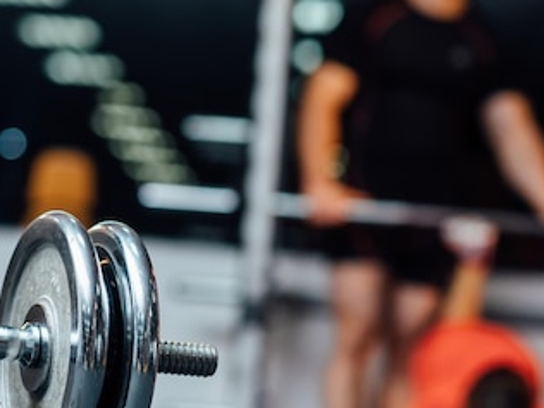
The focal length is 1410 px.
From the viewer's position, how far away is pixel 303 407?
3545mm

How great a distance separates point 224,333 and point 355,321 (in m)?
0.49

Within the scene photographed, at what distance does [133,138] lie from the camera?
442 centimetres

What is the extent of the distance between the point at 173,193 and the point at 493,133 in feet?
3.20

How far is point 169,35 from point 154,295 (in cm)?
423

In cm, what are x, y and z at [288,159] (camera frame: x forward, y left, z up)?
(378, -4, 12)

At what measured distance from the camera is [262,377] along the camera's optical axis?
311 cm

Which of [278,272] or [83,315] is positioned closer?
[83,315]

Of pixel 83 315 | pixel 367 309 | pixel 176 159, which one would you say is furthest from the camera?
pixel 176 159

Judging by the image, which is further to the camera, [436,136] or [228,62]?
[228,62]

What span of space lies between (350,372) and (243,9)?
2.74 metres

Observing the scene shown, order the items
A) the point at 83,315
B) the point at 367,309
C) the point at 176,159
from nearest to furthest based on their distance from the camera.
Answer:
the point at 83,315 < the point at 367,309 < the point at 176,159

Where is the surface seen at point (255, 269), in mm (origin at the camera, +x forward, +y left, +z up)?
(3086, 36, -144)

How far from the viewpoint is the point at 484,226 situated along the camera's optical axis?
3147mm

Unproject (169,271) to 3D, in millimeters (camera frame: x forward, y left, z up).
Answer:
(3625, 263, -173)

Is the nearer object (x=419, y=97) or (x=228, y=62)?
(x=419, y=97)

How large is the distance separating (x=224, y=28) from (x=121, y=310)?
4.93 metres

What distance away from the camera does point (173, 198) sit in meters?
3.85

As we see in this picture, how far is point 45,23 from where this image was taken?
473cm

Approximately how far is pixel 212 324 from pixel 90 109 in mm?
1235

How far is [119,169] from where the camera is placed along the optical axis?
415 cm

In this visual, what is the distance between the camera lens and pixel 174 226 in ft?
12.3

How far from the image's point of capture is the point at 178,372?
1.02 meters
